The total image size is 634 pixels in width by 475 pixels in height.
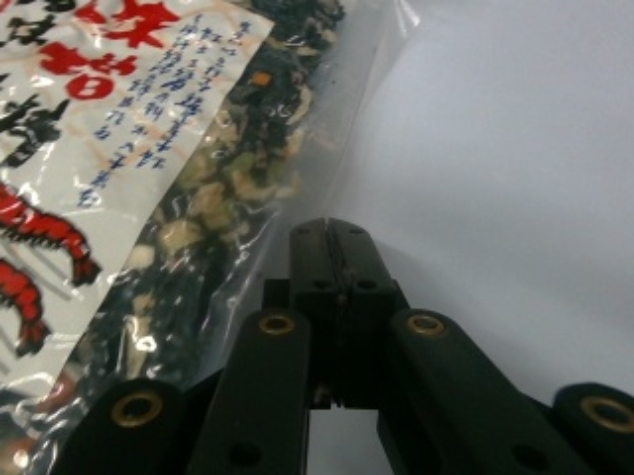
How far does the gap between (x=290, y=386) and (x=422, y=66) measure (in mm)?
120

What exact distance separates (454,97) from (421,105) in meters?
0.011

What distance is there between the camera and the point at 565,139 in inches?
5.15

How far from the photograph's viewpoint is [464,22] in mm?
151

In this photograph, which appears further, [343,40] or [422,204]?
[343,40]

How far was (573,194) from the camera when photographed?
12.3 cm

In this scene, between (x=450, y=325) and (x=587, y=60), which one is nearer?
(x=450, y=325)

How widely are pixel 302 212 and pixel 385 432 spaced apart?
2.33 inches

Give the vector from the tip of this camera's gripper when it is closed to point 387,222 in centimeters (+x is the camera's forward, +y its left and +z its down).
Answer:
(0.8, -1.9, -1.0)

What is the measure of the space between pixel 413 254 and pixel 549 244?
36 millimetres

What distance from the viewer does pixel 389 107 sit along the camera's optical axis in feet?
0.447

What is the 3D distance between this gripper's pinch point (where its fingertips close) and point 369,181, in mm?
30

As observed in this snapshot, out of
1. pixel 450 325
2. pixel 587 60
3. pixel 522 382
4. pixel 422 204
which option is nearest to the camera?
pixel 450 325

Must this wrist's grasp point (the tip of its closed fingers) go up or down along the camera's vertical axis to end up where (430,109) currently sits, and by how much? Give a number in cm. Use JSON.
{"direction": "up", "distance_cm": 4.6}

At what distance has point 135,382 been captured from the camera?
0.199 feet

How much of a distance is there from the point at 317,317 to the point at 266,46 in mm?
102

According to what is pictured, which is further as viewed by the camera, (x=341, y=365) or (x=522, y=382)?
(x=522, y=382)

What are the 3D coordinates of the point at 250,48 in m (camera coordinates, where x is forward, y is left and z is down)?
(0.140, 0.022, -0.062)

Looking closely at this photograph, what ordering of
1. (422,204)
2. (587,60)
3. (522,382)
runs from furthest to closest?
1. (587,60)
2. (422,204)
3. (522,382)

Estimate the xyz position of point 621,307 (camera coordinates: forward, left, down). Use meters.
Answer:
(0.111, -0.074, 0.017)

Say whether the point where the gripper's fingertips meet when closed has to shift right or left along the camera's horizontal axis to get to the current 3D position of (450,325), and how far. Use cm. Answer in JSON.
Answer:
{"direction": "right", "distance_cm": 2.2}

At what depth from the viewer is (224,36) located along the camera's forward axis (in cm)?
14.2

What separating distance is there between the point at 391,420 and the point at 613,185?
9.6 cm

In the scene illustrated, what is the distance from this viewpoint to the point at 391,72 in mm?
142

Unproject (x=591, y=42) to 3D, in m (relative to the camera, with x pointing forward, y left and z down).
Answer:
(0.146, -0.089, -0.063)

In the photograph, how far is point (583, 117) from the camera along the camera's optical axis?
13.4cm

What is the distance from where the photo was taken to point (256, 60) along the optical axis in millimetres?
139
